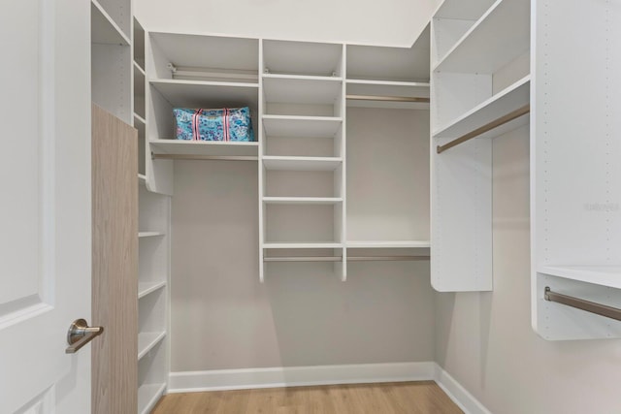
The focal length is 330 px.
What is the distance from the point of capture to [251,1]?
2408 mm

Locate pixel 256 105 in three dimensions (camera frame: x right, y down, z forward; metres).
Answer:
(-0.38, -0.73, 2.37)

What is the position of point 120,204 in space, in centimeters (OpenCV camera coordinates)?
(-80, -1, 140)

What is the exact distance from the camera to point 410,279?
2521mm

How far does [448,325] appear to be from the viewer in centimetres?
232

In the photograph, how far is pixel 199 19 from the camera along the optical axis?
2369mm

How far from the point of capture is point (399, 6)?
250cm

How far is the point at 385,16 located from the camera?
2.49 metres

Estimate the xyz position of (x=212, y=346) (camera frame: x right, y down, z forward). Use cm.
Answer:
(-70, 101, 239)

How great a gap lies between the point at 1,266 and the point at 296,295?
6.52ft

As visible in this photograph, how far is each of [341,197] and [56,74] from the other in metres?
1.54

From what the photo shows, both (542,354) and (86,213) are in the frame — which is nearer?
(86,213)

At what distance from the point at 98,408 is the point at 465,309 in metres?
1.99

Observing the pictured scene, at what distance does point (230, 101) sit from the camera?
2.28m

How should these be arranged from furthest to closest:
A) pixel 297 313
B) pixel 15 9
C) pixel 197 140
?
pixel 297 313 > pixel 197 140 > pixel 15 9

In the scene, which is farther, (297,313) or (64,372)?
(297,313)

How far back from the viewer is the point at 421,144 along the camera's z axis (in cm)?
252

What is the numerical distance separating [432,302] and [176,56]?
2525 millimetres

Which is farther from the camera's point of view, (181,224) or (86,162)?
(181,224)

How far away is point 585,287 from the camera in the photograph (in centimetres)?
109

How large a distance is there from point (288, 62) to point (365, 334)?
6.61 ft

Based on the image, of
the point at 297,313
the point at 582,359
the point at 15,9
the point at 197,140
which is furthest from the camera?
the point at 297,313

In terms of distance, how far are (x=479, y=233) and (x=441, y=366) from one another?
3.72ft
